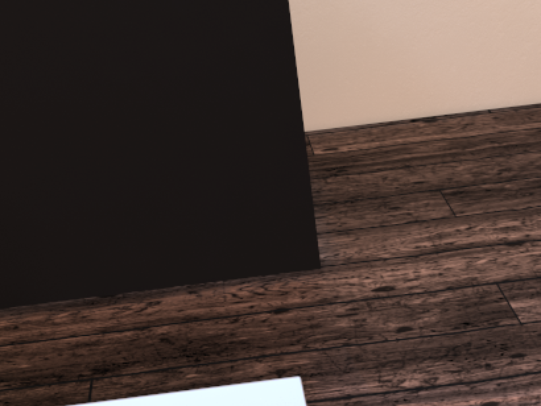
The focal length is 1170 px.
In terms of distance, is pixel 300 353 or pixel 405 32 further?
pixel 405 32

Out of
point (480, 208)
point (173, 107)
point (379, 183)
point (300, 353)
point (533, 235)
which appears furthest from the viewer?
point (379, 183)

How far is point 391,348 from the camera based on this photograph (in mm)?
2409

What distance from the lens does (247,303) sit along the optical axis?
8.80ft

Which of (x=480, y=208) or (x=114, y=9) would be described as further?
(x=480, y=208)

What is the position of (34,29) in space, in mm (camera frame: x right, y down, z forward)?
(-501, -368, 2532)

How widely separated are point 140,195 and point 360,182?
0.85 metres

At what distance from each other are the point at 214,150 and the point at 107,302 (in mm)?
450

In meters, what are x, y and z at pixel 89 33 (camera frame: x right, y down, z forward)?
(-0.39, -0.36, 2.55)

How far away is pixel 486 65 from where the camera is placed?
3804mm

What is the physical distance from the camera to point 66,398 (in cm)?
236

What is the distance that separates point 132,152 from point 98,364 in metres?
0.49

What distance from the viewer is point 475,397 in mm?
2197

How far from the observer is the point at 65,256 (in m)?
2.75

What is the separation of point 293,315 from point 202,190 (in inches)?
14.4

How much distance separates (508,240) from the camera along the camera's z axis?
2.86 meters

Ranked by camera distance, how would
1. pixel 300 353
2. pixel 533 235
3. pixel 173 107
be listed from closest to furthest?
1. pixel 300 353
2. pixel 173 107
3. pixel 533 235

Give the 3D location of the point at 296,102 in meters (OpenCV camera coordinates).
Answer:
(0.06, -0.22, 2.64)

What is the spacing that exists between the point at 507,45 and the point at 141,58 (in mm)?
1607

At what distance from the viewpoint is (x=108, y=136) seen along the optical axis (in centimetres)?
264

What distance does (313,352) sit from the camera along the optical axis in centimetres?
243

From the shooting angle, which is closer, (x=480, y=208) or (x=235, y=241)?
(x=235, y=241)

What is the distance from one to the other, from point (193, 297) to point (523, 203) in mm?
932
